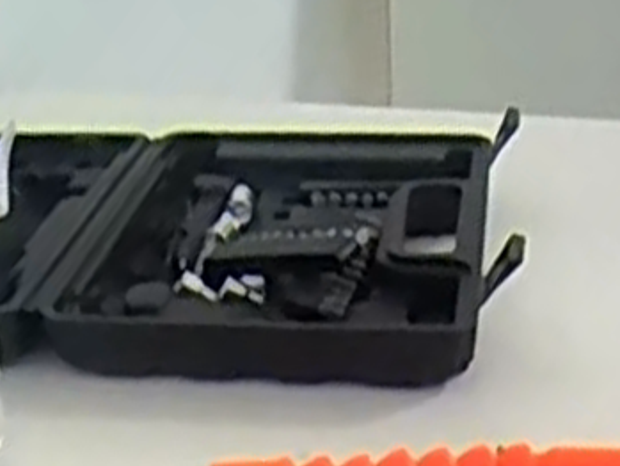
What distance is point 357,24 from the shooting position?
1.48 metres

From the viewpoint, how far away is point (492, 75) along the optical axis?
1.48 metres

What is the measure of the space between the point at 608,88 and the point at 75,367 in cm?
107.1

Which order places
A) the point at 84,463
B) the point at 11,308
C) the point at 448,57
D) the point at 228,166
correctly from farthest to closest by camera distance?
the point at 448,57 > the point at 228,166 > the point at 11,308 > the point at 84,463

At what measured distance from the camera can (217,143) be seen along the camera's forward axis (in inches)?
25.84

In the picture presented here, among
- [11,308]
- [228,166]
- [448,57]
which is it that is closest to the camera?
[11,308]

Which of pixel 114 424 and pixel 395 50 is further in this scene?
pixel 395 50

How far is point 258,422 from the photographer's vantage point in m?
0.48

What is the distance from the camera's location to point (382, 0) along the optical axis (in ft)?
4.77

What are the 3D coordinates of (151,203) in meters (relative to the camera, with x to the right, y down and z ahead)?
(-0.075, -0.014, 0.632)

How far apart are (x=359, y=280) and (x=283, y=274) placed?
31mm

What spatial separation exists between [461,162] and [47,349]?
229 millimetres

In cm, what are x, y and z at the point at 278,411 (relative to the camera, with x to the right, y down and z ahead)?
(-1.2, 6.5, 48.4)

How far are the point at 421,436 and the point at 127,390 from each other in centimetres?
11.1

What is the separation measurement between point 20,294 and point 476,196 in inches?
8.24

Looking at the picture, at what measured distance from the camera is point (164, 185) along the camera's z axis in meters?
0.64

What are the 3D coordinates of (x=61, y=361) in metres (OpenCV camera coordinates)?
(-0.095, 0.049, 0.504)

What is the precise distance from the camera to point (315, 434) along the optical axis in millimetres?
475

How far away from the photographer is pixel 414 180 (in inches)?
24.01

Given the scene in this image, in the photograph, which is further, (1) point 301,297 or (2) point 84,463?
(1) point 301,297

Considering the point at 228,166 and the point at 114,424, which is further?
the point at 228,166

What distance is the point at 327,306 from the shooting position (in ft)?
1.73

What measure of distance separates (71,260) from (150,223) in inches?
3.05
